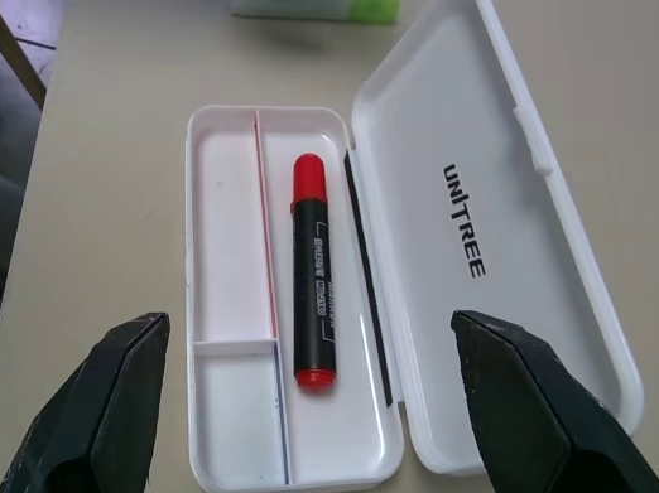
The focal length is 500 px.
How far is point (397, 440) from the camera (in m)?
0.214
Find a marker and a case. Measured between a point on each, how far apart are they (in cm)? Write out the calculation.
Marker: pixel (314, 347), depth ≈ 21.2 cm
Case: pixel (452, 214), depth ≈ 20.7 cm
Difference across the image ≈ 8.0 cm
Depth difference = 21.2 − 20.7 = 0.5 cm
Distance = √(difference across the image² + depth difference²) = √(8.0² + 0.5²) = 8.0 cm
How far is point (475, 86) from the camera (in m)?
0.204
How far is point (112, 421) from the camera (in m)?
0.088
